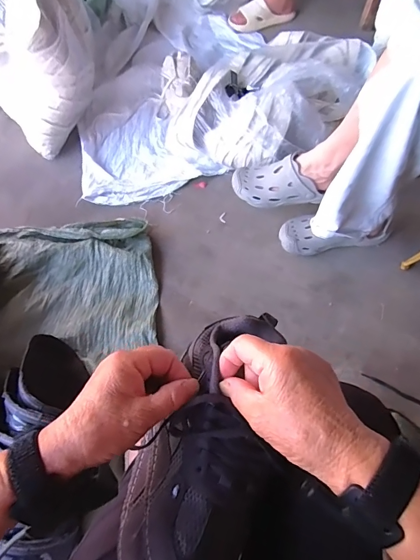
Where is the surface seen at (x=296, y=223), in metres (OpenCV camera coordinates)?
(0.216, -0.140, 0.909)

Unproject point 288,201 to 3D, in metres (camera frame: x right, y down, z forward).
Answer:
(0.193, -0.194, 0.899)

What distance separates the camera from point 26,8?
3.093ft

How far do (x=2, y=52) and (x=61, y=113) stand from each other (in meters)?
0.205

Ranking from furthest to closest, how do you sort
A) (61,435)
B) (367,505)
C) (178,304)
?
1. (178,304)
2. (61,435)
3. (367,505)

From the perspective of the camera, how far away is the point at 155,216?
99.6 cm

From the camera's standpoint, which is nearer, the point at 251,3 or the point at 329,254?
the point at 329,254

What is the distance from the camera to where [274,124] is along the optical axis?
93.8 centimetres

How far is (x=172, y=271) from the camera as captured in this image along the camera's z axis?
91.3 cm

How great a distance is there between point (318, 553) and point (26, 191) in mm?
1105

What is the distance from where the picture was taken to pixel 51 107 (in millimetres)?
1043

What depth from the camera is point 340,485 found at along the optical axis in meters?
0.230

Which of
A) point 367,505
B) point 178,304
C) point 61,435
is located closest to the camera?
point 367,505

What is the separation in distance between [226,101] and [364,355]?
28.56 inches

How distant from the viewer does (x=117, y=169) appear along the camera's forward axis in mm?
1088

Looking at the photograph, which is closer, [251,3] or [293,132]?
[293,132]

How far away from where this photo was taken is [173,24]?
1451 millimetres

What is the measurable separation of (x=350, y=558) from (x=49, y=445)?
26.8cm

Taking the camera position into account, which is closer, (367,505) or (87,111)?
(367,505)

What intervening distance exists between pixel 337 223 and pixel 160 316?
0.441 m

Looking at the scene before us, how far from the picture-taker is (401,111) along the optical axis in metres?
0.504

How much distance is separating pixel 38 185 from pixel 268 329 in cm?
96.6

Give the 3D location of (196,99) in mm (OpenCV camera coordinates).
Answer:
(-38, -499, 1006)
